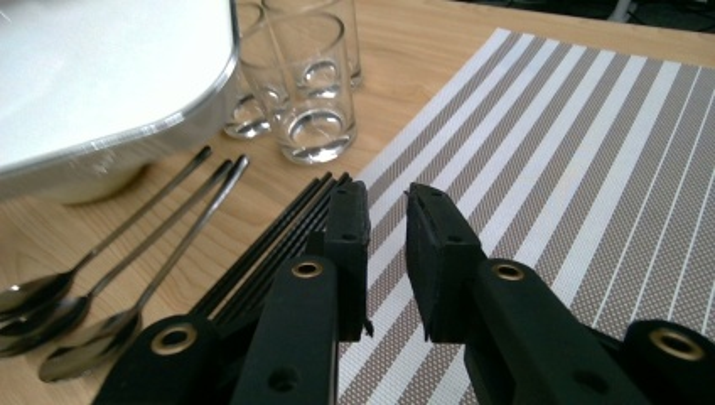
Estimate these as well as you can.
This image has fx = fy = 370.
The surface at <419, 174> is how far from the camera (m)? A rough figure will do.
~0.26 metres.
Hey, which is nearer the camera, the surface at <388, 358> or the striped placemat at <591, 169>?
The surface at <388, 358>.
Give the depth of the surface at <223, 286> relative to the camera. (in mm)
~221 millimetres.
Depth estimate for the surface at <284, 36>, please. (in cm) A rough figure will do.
~27 centimetres.
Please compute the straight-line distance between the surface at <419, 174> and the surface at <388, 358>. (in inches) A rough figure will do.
~5 inches.
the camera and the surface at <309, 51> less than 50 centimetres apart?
Yes.
